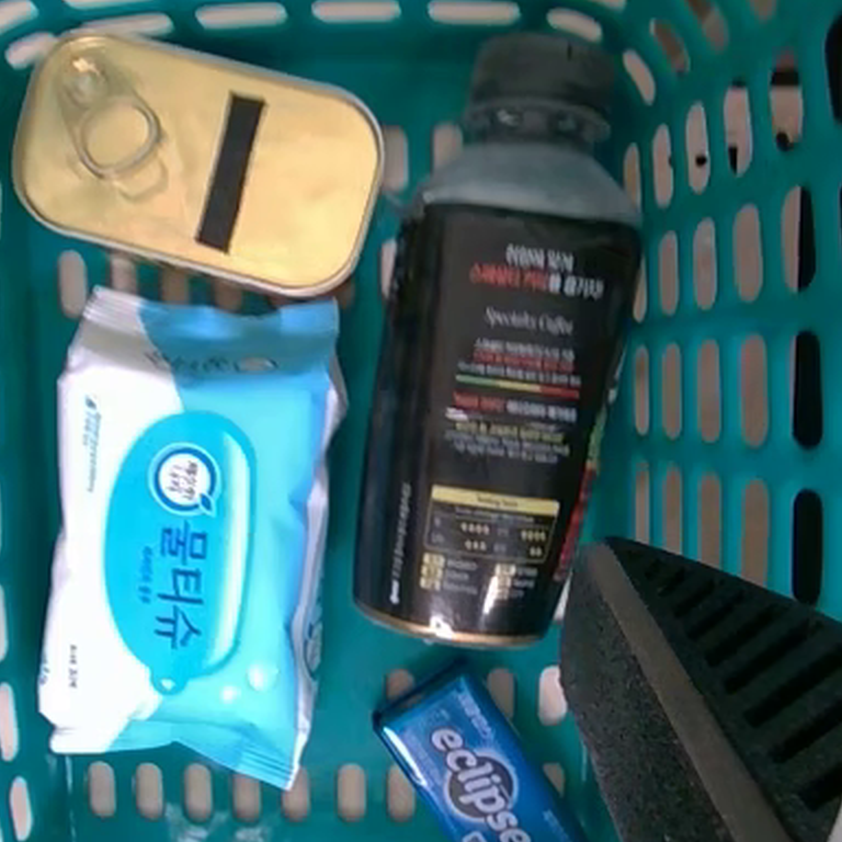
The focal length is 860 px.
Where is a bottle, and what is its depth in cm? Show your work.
Location: (498, 395)
Edges: (440, 642), (561, 38)
Size in the image = sqrt((561 - 440)^2 + (642 - 38)^2) = 616 px
True size: about 16.9 cm
Distance = focal length * true size / size in the image = 860 * 16.9 / 616 = 23.6 cm
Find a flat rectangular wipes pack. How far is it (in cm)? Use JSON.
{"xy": [191, 553], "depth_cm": 24.8}
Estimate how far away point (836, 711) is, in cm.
8.0
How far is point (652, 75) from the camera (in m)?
0.234
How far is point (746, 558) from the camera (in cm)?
20.1
